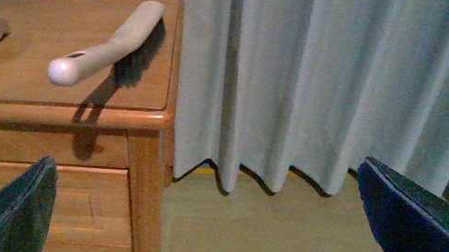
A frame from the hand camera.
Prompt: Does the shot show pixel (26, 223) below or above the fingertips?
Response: below

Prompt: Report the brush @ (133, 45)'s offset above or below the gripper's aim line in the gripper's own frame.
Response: 10.2 cm down

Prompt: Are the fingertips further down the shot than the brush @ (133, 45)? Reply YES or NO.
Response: YES

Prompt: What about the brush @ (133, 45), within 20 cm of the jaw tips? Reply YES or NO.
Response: NO

